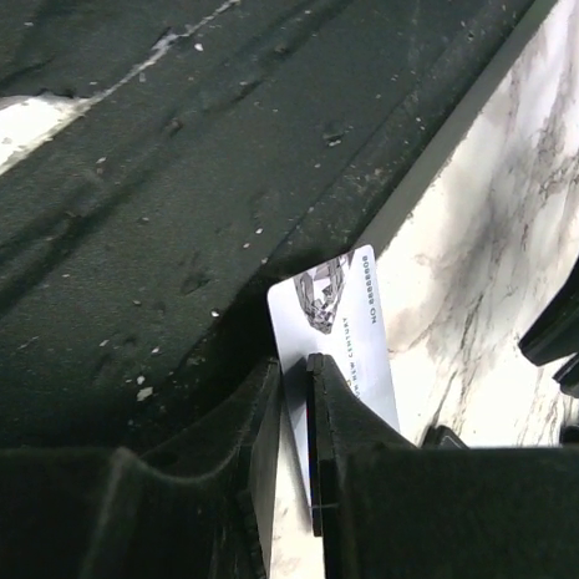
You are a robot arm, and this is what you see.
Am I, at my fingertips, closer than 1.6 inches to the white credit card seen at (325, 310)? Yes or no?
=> yes
